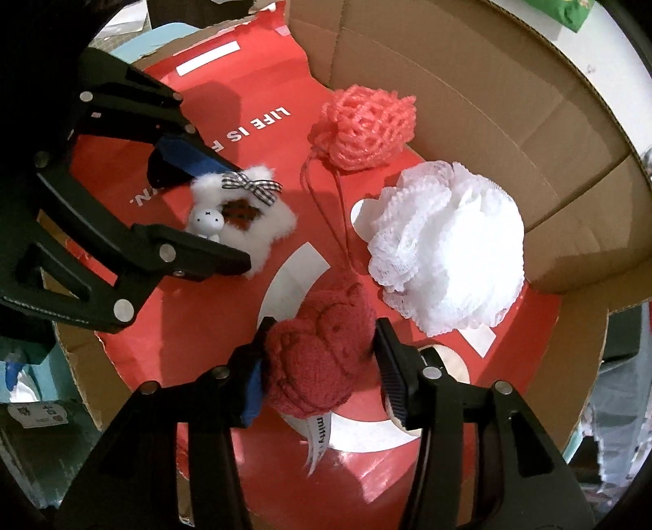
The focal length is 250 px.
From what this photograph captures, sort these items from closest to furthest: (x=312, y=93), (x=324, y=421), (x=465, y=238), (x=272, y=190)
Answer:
1. (x=465, y=238)
2. (x=324, y=421)
3. (x=272, y=190)
4. (x=312, y=93)

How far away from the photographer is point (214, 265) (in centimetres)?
10.1

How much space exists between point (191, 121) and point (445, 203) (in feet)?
0.618

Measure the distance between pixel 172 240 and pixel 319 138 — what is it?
10.8cm

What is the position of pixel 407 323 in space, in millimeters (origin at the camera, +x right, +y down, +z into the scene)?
(48, 37, 136)

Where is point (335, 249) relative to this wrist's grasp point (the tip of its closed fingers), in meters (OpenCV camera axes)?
(0.005, -0.043, 0.014)

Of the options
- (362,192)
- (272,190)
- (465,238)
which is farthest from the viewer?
(362,192)

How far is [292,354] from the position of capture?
0.281ft

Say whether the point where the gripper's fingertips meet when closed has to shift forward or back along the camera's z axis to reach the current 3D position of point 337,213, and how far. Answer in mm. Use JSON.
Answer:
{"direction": "forward", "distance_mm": 22}

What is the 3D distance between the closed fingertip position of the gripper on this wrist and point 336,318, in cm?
3.6

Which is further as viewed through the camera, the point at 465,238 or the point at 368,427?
the point at 368,427

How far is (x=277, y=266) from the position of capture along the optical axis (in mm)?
135

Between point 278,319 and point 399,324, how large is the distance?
0.067m

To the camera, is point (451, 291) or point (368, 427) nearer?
point (451, 291)

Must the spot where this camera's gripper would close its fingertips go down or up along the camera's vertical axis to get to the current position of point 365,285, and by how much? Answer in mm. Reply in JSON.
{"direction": "up", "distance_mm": 22}

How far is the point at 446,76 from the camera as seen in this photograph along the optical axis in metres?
0.114

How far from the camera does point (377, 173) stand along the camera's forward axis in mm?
166

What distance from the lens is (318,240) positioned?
0.144m

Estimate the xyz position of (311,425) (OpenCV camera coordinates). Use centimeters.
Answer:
(-0.6, 8.2, 10.6)

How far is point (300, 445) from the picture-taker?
106mm

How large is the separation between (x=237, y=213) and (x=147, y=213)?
7.2 cm

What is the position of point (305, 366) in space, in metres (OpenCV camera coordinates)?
(-0.007, 0.038, 0.084)

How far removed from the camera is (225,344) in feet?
0.388

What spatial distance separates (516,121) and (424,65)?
0.230 ft

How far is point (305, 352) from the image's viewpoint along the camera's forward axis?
86mm

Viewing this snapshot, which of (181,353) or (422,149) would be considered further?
(422,149)

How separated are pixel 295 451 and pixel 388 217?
13.0cm
